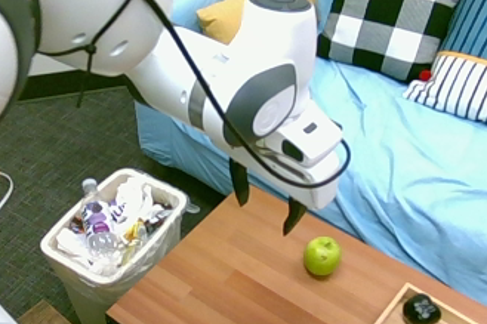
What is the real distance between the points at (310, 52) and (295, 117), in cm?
8.2
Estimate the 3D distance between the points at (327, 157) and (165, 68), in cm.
23.1
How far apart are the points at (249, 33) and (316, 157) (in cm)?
18.2
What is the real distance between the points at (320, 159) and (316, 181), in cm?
2.8
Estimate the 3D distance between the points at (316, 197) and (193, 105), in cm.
21.7
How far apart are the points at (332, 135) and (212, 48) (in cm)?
18.9
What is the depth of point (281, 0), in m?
0.613
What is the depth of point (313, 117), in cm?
71.3
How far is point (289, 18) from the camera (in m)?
0.608
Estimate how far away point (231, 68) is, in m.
0.594
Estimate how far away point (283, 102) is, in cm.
63.1
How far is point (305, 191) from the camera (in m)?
0.753
